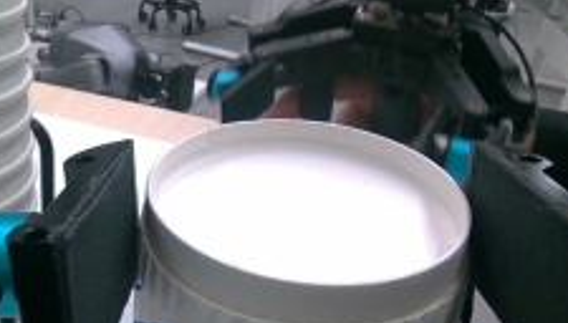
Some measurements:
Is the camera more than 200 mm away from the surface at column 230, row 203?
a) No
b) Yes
a) No
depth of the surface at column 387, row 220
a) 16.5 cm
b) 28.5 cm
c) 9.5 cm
c) 9.5 cm
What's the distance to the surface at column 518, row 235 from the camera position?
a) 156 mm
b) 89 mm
b) 89 mm
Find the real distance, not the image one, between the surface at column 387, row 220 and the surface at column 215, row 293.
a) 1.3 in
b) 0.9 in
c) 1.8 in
a) 1.3 in
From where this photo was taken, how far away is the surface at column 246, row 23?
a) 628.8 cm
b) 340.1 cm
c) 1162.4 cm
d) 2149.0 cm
b) 340.1 cm
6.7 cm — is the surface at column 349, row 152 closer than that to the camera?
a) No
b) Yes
a) No
